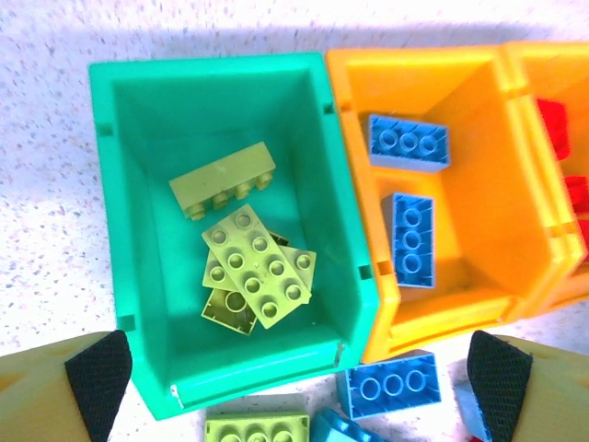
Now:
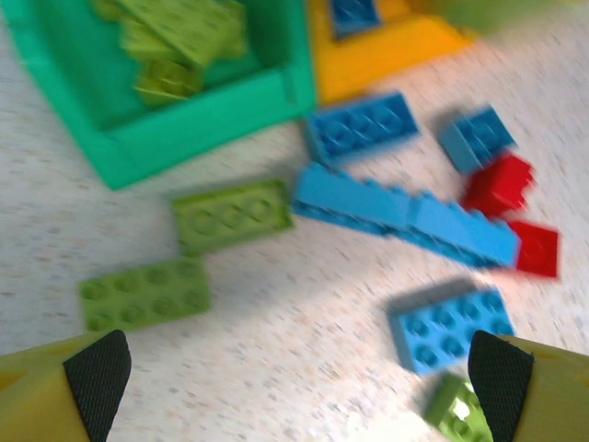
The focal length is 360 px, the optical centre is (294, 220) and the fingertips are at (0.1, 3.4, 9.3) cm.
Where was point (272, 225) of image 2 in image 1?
out of view
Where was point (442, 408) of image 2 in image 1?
out of view
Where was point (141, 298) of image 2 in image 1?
out of view
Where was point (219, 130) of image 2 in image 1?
[267, 385]
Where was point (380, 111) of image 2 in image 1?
[410, 370]
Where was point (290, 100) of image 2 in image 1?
[336, 363]
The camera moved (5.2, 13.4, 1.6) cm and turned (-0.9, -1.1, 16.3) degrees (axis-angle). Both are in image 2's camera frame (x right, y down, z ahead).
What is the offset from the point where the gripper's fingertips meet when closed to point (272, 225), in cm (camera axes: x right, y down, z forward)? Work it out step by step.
In image 1: out of view, so can't triangulate
Depth by eye ~ 20.5 cm
Right of the camera = (x - centre x) * depth / focal length = (272 - 294) * 20.5 / 360 = -1.3 cm
Down from the camera = (y - centre y) * depth / focal length = (225 - 220) * 20.5 / 360 = 0.3 cm
From the fingertips = (right, down, depth) - fingertips = (-1.3, 0.3, 20.5) - (0.1, 3.4, 9.3) = (-1.4, -3.1, 11.2) cm
If I closed now, would that point be between the fingertips? no
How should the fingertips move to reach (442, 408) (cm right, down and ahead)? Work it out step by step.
In image 1: out of view, so can't triangulate
Depth by eye ~ 19.5 cm
Right of the camera = (x - centre x) * depth / focal length = (442 - 294) * 19.5 / 360 = 8.0 cm
Down from the camera = (y - centre y) * depth / focal length = (408 - 220) * 19.5 / 360 = 10.2 cm
From the fingertips = (right, down, depth) - fingertips = (8.0, 10.2, 19.5) - (0.1, 3.4, 9.3) = (7.9, 6.8, 10.2) cm
If I closed now, would that point be between the fingertips? no
